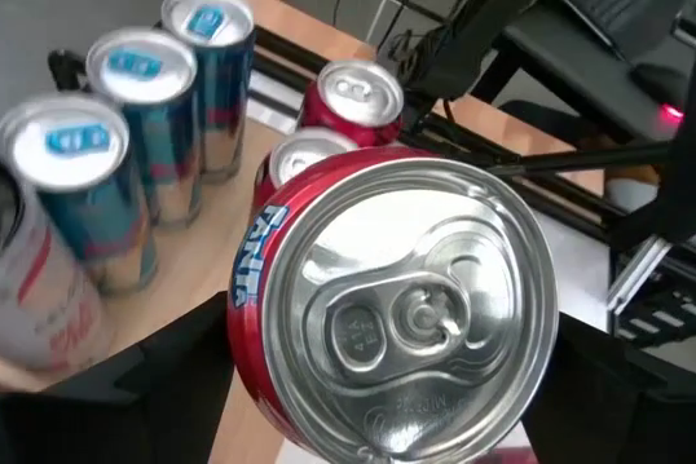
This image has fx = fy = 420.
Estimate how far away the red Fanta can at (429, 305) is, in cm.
7.5
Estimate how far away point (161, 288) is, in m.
0.288
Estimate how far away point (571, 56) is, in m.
0.737
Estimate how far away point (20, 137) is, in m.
0.170
